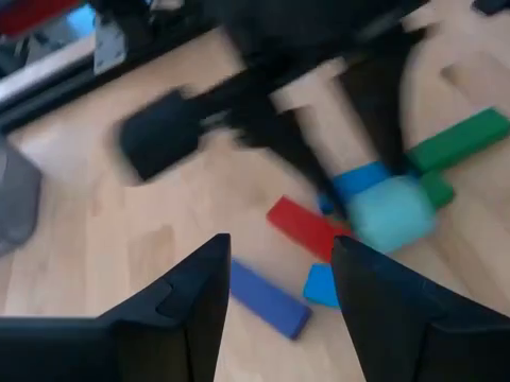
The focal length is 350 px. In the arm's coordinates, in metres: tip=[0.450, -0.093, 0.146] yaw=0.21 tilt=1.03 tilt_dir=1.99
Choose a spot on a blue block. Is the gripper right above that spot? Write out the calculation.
Blue block: at (277, 308)
Spot straight below the gripper: (341, 354)
Gap right in the picture ≈ -0.037 m
Gap up in the picture ≈ 0.029 m
Picture right, in the arm's axes = (cos(yaw), sin(yaw)) = (cos(0.21), sin(0.21)) = (0.978, 0.208)
Picture up, in the arm's axes = (-sin(yaw), cos(yaw)) = (-0.208, 0.978)
Move = gap right × picture right + gap up × picture up = -0.037 × (0.978, 0.208) + 0.029 × (-0.208, 0.978) = (-0.042, 0.021) m
Goal = tip + move = (0.450, -0.093) + (-0.042, 0.021) = (0.408, -0.072) m
Length of the move = √((-0.042)² + 0.021²) = 0.047 m
Lined up (within 0.02 m)? 0.047 ≥ 0.02, so no
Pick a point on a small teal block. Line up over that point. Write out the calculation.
Small teal block: at (391, 211)
Spot straight below the gripper: (341, 354)
Gap right in the picture ≈ 0.042 m
Gap up in the picture ≈ 0.040 m
Picture right, in the arm's axes = (cos(yaw), sin(yaw)) = (cos(0.21), sin(0.21)) = (0.978, 0.208)
Picture up, in the arm's axes = (-sin(yaw), cos(yaw)) = (-0.208, 0.978)
Move = gap right × picture right + gap up × picture up = 0.042 × (0.978, 0.208) + 0.040 × (-0.208, 0.978) = (0.033, 0.048) m
Goal = tip + move = (0.450, -0.093) + (0.033, 0.048) = (0.483, -0.045) m
Length of the move = √(0.033² + 0.048²) = 0.058 m
Already lined up (within 0.02 m)? 0.058 ≥ 0.02, so no
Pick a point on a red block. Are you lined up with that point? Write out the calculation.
Red block: at (304, 226)
Spot straight below the gripper: (341, 354)
Gap right in the picture ≈ -0.012 m
Gap up in the picture ≈ 0.088 m
Picture right, in the arm's axes = (cos(yaw), sin(yaw)) = (cos(0.21), sin(0.21)) = (0.978, 0.208)
Picture up, in the arm's axes = (-sin(yaw), cos(yaw)) = (-0.208, 0.978)
Move = gap right × picture right + gap up × picture up = -0.012 × (0.978, 0.208) + 0.088 × (-0.208, 0.978) = (-0.030, 0.084) m
Goal = tip + move = (0.450, -0.093) + (-0.030, 0.084) = (0.420, -0.009) m
Length of the move = √((-0.030)² + 0.084²) = 0.089 m
Lined up (within 0.02 m)? 0.089 ≥ 0.02, so no
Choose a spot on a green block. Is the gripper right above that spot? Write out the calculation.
Green block: at (476, 133)
Spot straight below the gripper: (341, 354)
Gap right in the picture ≈ 0.124 m
Gap up in the picture ≈ 0.138 m
Picture right, in the arm's axes = (cos(yaw), sin(yaw)) = (cos(0.21), sin(0.21)) = (0.978, 0.208)
Picture up, in the arm's axes = (-sin(yaw), cos(yaw)) = (-0.208, 0.978)
Move = gap right × picture right + gap up × picture up = 0.124 × (0.978, 0.208) + 0.138 × (-0.208, 0.978) = (0.093, 0.161) m
Goal = tip + move = (0.450, -0.093) + (0.093, 0.161) = (0.543, 0.068) m
Length of the move = √(0.093² + 0.161²) = 0.186 m
Lined up (within 0.02 m)? 0.186 ≥ 0.02, so no
